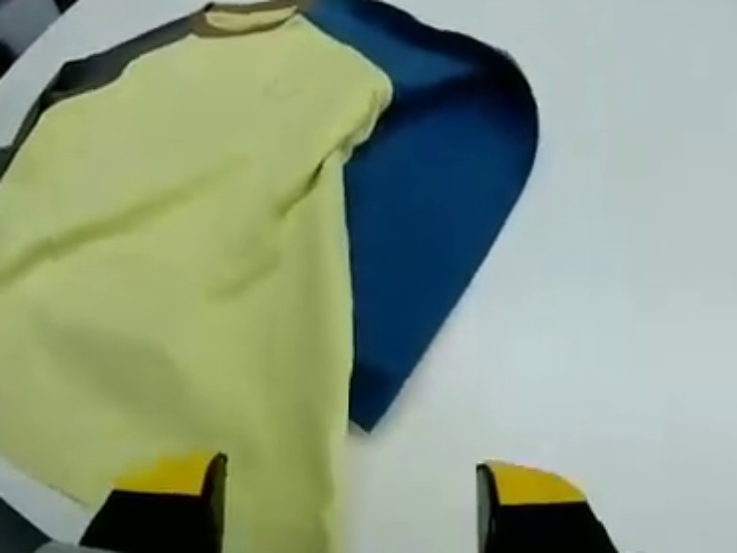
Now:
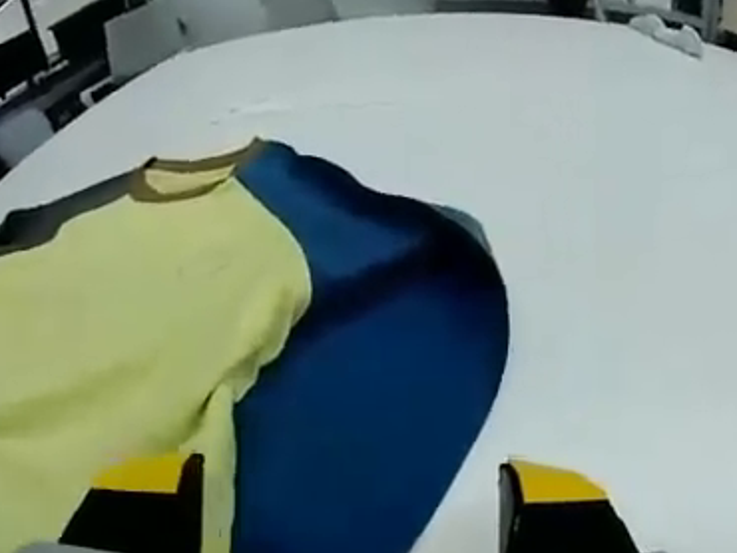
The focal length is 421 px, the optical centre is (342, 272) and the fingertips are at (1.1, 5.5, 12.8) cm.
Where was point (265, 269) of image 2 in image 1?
[349, 82]
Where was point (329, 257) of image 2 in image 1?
[402, 76]
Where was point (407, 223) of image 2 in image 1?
[463, 53]
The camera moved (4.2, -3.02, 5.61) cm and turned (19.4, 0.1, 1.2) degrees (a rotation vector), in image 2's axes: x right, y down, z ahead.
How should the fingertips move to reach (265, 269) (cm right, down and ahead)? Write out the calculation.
Same point in image 1: (349, 82)
Lens distortion: small
Without the rotation = (349, 82) rotated by (-19.4, -0.1, -1.2) degrees = (345, 236)
Shift in x = 345 - 265 = 80 px
Pixels from centre = 345 - 342 = 3 px
Depth = (focal length * move right - pixels from centre * move ahead) / shift = (421 * 4.2 - 3 * 5.61) / 80 = (1768.2 - 16.83) / 80 = 1751.37 / 80 = 21.9 cm
Right of the camera = (x - centre x) * depth / focal length = (265 - 342) * 21.9 / 421 = -4.0 cm
Down from the camera = (y - centre y) * depth / focal length = (269 - 272) * 21.9 / 421 = -0.2 cm
Offset = (right, down, depth) - fingertips = (-4.0, -0.2, 21.9) - (1.1, 5.5, 12.8) = (-5.1, -5.7, 9.1) cm
Would closing now pinch that exact spot? no
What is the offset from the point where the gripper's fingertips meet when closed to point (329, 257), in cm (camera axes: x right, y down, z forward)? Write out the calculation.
Same point in image 1: (402, 76)
Lens distortion: significant, but it mostly cancels in the depth
Without the rotation = (402, 76) rotated by (-19.4, -0.1, -1.2) degrees = (394, 230)
Shift in x = 394 - 329 = 65 px
Pixels from centre = 394 - 342 = 52 px
Depth = (focal length * move right - pixels from centre * move ahead) / shift = (421 * 4.2 - 52 * 5.61) / 65 = (1768.2 - 291.72) / 65 = 1476.48 / 65 = 22.7 cm
Right of the camera = (x - centre x) * depth / focal length = (329 - 342) * 22.7 / 421 = -0.7 cm
Down from the camera = (y - centre y) * depth / focal length = (257 - 272) * 22.7 / 421 = -0.8 cm
Offset = (right, down, depth) - fingertips = (-0.7, -0.8, 22.7) - (1.1, 5.5, 12.8) = (-1.8, -6.3, 9.9) cm
Would closing now pinch that exact spot? no
